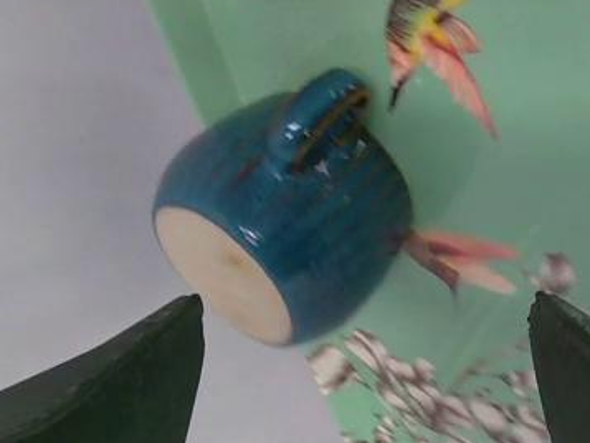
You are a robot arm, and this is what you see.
### Which one is deeper in the image, the spot at pixel column 377, row 131 or the spot at pixel column 552, row 362?
the spot at pixel column 377, row 131

### Give the depth of the spot at pixel column 218, row 405 relative to the camera.
352 mm

### Given the spot at pixel column 195, row 78 and the spot at pixel column 172, row 225, return the one closer to the camera.
the spot at pixel column 172, row 225

### Estimate depth: the spot at pixel column 366, row 48.
204 mm

### Distance of the spot at pixel column 562, row 214 from the lens?
191 mm

